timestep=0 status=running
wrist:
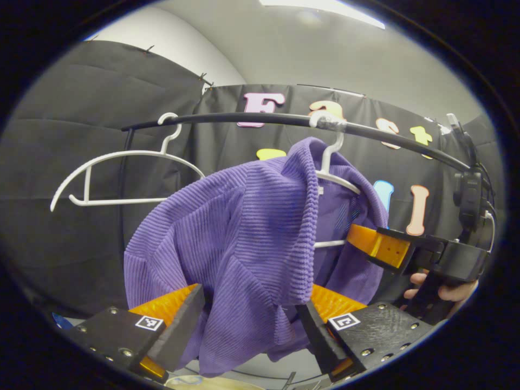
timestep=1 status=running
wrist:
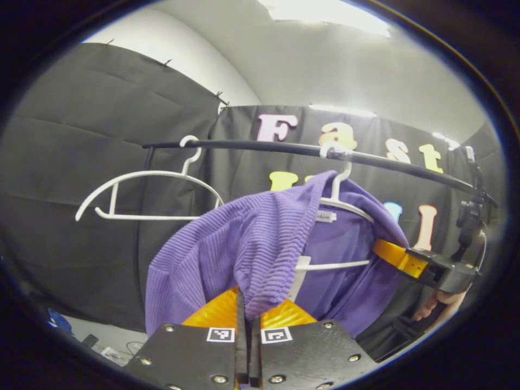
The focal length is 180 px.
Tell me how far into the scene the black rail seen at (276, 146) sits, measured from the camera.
approx. 28.1cm
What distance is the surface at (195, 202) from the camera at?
approx. 111.1cm
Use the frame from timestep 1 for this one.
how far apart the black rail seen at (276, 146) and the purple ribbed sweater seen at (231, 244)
approx. 19.3cm
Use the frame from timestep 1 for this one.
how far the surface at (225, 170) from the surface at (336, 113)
approx. 98.7cm
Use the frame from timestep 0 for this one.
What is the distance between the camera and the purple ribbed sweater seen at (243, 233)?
approx. 14.7cm
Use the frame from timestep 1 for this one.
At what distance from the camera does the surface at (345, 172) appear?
approx. 23.8cm
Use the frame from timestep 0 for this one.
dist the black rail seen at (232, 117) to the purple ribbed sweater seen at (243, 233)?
approx. 21.5cm
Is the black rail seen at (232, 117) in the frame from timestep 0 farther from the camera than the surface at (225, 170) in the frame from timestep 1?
no
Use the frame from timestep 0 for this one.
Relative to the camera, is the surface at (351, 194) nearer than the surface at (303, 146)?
no
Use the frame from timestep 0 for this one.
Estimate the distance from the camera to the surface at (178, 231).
approx. 14.2cm
